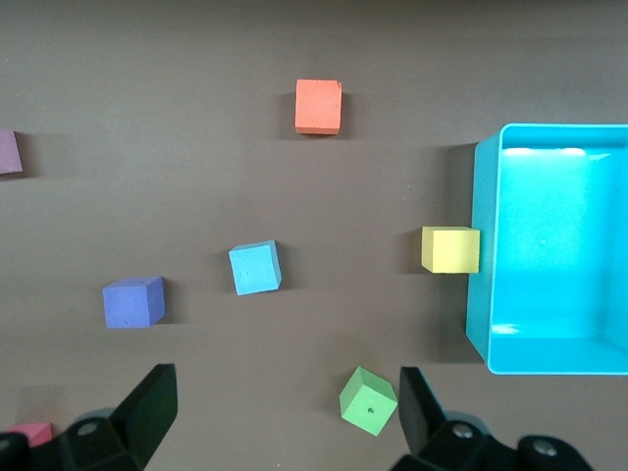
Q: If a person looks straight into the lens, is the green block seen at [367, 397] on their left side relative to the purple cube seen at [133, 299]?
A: yes
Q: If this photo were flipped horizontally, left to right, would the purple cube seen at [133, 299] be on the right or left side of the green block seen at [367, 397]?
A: right
